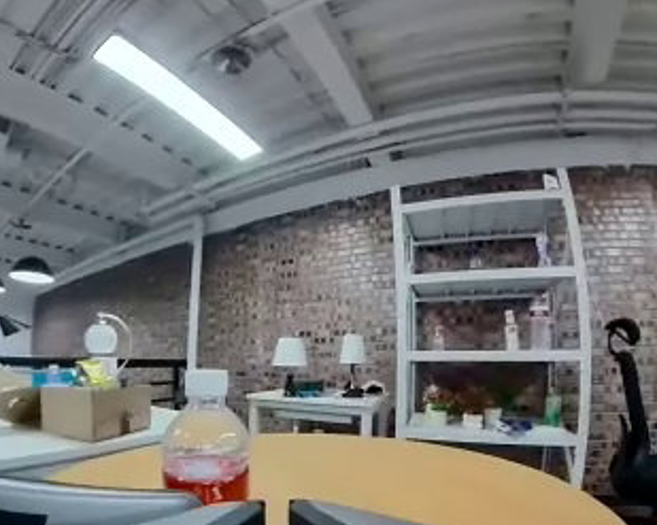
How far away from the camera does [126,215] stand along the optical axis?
3927mm

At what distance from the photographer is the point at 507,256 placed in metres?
2.253

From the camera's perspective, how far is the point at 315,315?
8.872ft

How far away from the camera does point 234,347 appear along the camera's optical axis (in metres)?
2.913

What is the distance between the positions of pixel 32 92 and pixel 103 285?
10.399 feet

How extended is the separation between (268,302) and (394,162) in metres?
1.656

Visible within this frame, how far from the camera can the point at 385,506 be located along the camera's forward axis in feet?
1.363

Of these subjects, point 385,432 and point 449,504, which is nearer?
point 449,504

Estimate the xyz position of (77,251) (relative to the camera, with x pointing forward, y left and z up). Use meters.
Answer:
(4.693, 4.362, 0.401)

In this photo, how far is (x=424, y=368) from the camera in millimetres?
2225

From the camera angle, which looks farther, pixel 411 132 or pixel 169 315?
pixel 169 315

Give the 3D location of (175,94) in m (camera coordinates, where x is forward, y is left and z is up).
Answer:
(1.618, 0.794, 0.966)

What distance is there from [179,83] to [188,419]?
187.1cm

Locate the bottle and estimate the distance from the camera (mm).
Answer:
(203,449), 171 mm

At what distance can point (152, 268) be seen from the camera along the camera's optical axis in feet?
12.222

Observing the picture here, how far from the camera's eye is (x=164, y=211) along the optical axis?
10.986 feet

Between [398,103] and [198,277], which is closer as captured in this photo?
[398,103]

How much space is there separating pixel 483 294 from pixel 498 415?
2.869ft
